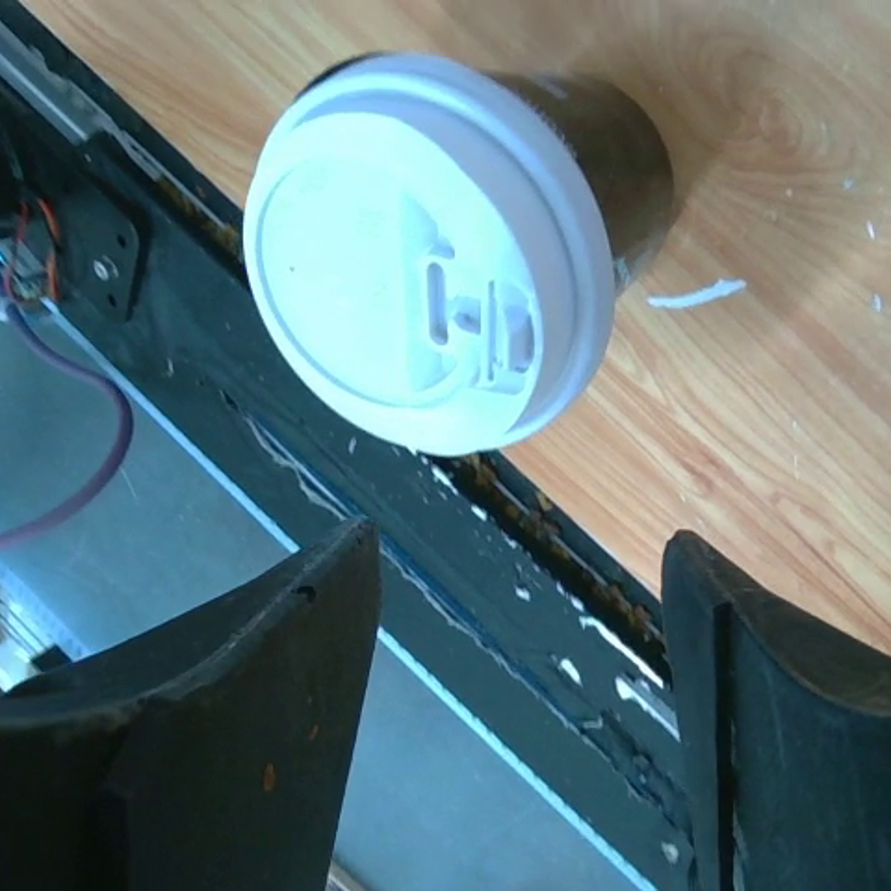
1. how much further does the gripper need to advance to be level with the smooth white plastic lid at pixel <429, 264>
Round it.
5 centimetres along the approach axis.
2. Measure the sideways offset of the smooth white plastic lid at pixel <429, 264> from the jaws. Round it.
From here, 2 centimetres to the left.
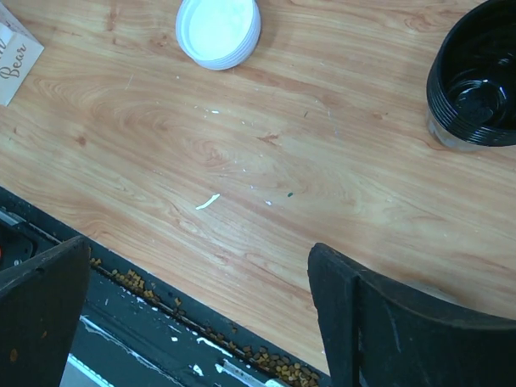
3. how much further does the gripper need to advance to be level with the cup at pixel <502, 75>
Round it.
17 centimetres along the approach axis.
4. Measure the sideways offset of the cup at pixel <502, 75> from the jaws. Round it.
From here, 23 centimetres to the right.
